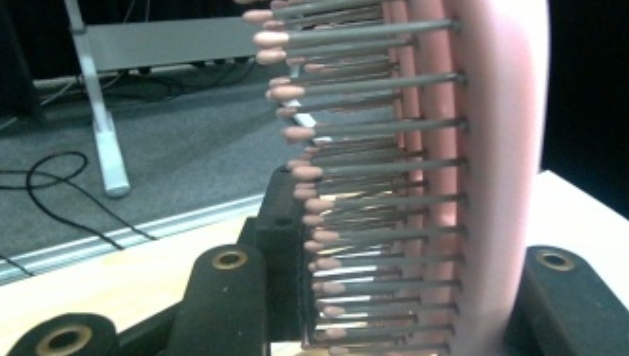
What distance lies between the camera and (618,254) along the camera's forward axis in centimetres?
38.0

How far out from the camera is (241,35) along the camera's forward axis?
5.238 ft

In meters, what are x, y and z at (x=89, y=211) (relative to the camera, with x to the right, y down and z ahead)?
(-0.668, 0.099, 1.247)

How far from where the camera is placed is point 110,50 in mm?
1426

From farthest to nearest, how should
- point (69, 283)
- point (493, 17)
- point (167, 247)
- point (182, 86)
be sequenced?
point (182, 86) > point (167, 247) > point (69, 283) > point (493, 17)

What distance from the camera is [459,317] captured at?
6.9cm

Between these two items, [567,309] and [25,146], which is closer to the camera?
[567,309]

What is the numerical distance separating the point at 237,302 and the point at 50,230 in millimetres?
1338

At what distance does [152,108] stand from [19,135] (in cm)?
46.9

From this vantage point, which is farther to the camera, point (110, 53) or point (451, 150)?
point (110, 53)

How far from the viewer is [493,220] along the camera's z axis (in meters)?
0.060

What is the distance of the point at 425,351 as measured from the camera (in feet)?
0.249

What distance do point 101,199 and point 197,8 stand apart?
33.25 inches

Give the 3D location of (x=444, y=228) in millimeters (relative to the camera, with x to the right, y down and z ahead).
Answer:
(21, 8, 64)

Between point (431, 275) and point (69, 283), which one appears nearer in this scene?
point (431, 275)

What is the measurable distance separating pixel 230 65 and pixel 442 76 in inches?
86.31

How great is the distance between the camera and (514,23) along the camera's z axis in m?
0.050

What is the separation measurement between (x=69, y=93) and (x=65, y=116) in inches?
6.17

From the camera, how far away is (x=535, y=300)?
0.066 metres

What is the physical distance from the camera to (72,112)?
1656mm

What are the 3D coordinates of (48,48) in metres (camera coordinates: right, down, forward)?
(-0.982, -0.480, 1.553)

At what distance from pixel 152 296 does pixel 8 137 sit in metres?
1.532

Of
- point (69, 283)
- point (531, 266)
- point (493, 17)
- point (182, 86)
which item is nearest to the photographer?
point (493, 17)
